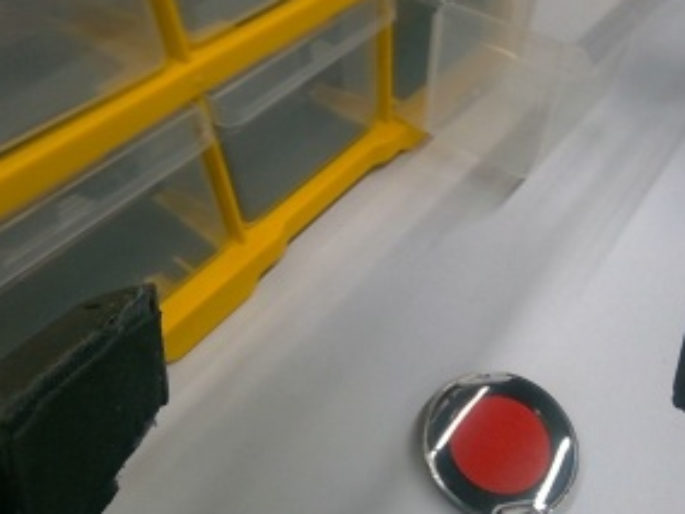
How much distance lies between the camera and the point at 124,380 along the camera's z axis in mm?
75

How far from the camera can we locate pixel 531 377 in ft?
0.77

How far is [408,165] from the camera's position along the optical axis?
335 mm

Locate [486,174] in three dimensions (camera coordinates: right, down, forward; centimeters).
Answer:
(9.0, -5.1, 32.4)

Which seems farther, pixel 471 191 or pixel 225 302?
pixel 471 191

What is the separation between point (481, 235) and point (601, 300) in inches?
2.84

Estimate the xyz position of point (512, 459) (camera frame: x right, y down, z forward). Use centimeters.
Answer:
(6.9, 8.2, 20.6)

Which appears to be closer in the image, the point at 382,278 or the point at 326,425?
the point at 326,425

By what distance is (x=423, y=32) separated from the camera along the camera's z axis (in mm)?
266

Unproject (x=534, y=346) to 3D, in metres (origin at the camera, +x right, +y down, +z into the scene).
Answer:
(0.092, 0.043, 0.245)

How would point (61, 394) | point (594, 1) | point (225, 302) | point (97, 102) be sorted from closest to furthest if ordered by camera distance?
1. point (61, 394)
2. point (97, 102)
3. point (225, 302)
4. point (594, 1)

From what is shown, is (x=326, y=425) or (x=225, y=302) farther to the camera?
(x=225, y=302)

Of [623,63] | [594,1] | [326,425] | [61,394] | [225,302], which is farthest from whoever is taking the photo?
[623,63]

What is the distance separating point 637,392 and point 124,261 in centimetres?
23.0

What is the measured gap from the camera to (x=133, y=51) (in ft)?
0.58

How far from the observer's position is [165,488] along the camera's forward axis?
21.6cm

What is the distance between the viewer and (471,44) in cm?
25.1

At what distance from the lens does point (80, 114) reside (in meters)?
0.17

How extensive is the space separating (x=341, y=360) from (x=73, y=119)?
14.7 cm

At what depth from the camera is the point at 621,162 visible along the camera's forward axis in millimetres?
325

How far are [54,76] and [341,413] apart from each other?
0.17 meters

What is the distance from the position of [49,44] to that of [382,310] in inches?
6.87

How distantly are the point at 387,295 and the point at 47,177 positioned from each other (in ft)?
0.53
